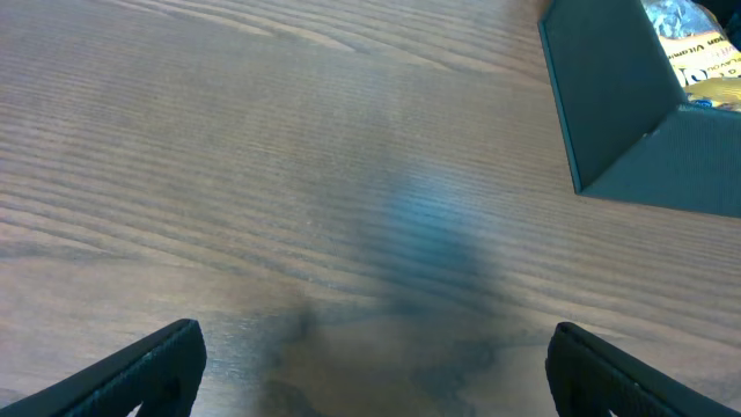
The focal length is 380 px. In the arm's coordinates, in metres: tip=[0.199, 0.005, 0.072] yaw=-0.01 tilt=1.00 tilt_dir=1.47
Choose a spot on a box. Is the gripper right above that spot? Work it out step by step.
Box: pixel (652, 144)
Going straight down, the gripper lands at: (345, 381)
Offset right in the image ≈ 0.154 m
Offset up in the image ≈ 0.111 m
Image right, in the arm's axes = (cos(yaw), sin(yaw)) = (cos(-0.01), sin(-0.01)) = (1.000, -0.010)
Image up, in the arm's axes = (-sin(yaw), cos(yaw)) = (0.010, 1.000)
Move = offset right · image right + offset up · image up = 0.154 · (1.000, -0.010) + 0.111 · (0.010, 1.000) = (0.155, 0.109) m
Goal = tip + move = (0.199, 0.005) + (0.155, 0.109) = (0.354, 0.114) m
Length of the move = √(0.155² + 0.109²) = 0.189 m
Lined up (within 0.02 m)? 0.189 ≥ 0.02, so no
